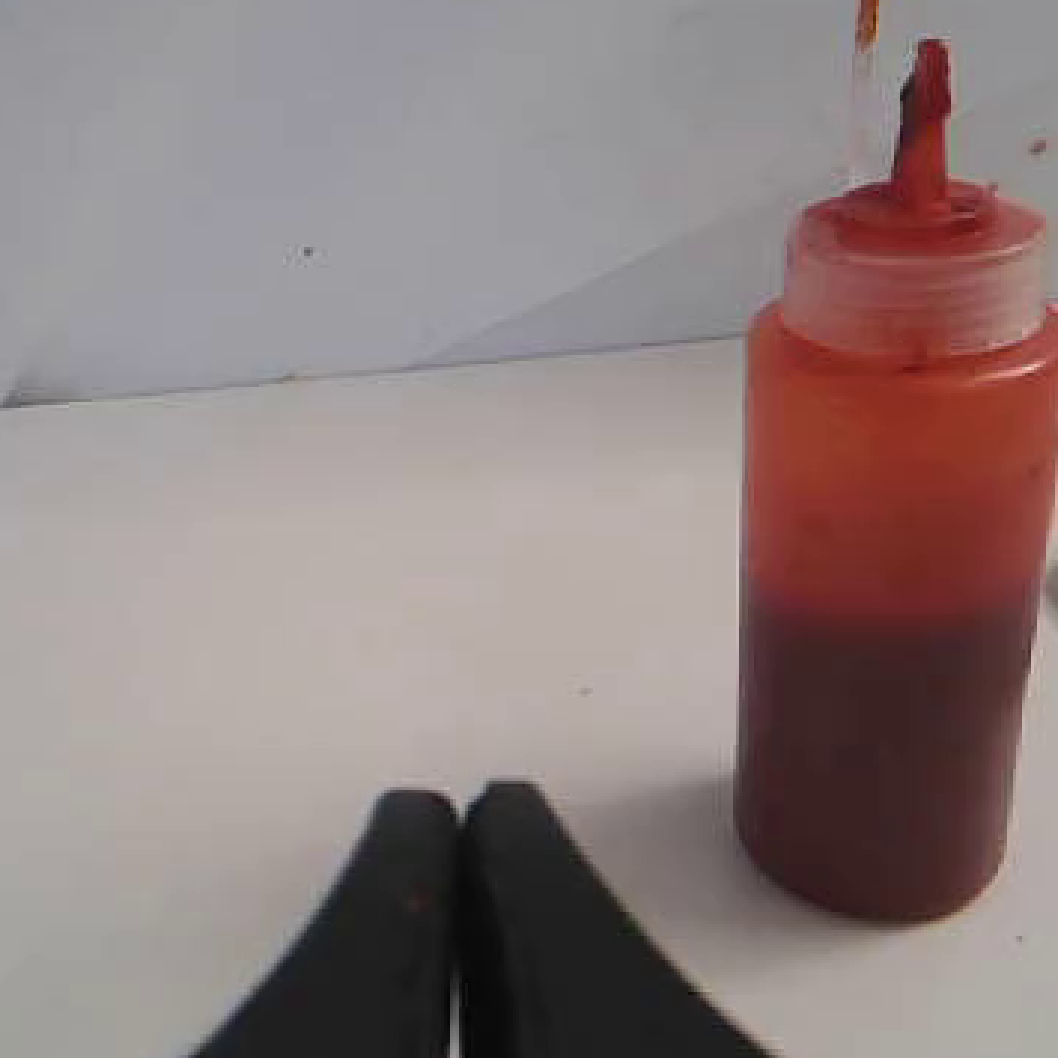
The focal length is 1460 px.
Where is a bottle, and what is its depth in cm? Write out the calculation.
Location: (901, 508)
Endpoints: (742, 461), (1055, 500)
Span in pixels = √((1055 − 742)² + (500 − 461)²) = 315 px
True span ≈ 6.7 cm
Distance from the camera = focal length × true span / span in pixels = 1460 × 6.7 / 315 = 31.1 cm
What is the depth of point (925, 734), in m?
0.344
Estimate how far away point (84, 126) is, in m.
0.624
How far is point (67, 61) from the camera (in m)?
0.607
